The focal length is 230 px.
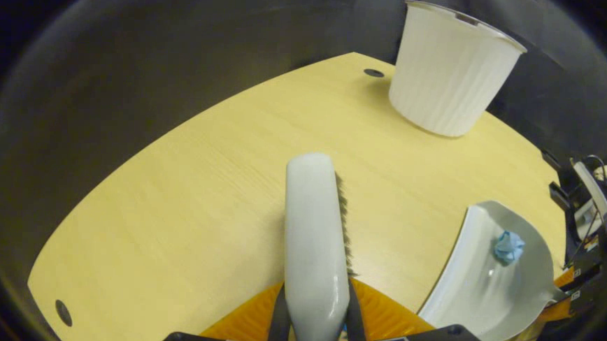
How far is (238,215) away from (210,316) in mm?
151

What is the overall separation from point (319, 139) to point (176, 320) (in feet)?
1.215

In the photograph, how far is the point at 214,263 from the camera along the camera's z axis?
228 mm

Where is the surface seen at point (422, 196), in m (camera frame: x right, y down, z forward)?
(0.177, 0.043, 0.296)

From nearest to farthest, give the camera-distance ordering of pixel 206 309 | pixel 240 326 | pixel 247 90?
pixel 240 326
pixel 206 309
pixel 247 90

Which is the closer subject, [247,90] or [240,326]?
[240,326]

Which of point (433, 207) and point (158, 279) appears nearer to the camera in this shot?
point (158, 279)

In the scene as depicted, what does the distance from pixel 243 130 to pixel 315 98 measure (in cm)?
17.4

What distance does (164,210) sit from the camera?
27.1 centimetres

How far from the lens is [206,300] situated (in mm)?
197

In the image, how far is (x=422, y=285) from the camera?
0.209 metres

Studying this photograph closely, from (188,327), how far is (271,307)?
0.180m

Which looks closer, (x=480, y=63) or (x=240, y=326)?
(x=240, y=326)

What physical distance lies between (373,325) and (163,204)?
0.315m

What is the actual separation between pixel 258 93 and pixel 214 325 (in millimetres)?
471

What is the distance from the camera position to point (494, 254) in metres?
0.217

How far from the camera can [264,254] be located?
240 millimetres

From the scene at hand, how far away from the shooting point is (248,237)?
253 mm

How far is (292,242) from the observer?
13.0 cm

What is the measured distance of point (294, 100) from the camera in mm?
443

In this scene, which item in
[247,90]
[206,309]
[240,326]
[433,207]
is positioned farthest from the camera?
[247,90]

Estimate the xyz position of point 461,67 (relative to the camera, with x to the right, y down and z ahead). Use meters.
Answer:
(0.248, -0.194, 0.250)

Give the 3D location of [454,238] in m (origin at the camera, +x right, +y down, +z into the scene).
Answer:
(0.216, 0.108, 0.249)
